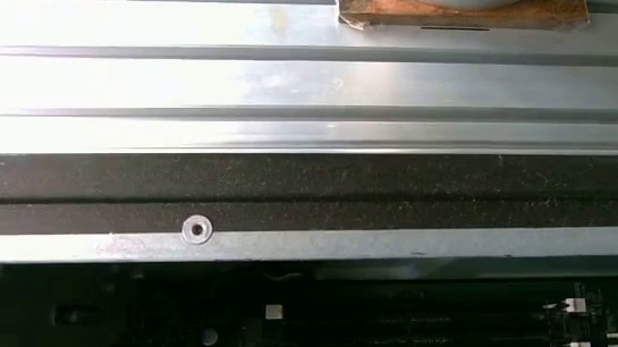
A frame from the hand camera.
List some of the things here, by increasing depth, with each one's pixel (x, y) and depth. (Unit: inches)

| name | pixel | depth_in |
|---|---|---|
| silver metal washer | [196, 229] | 3.0 |
| black memory slot | [289, 330] | 8.4 |
| black memory slot | [305, 318] | 8.6 |
| black memory slot | [344, 298] | 8.7 |

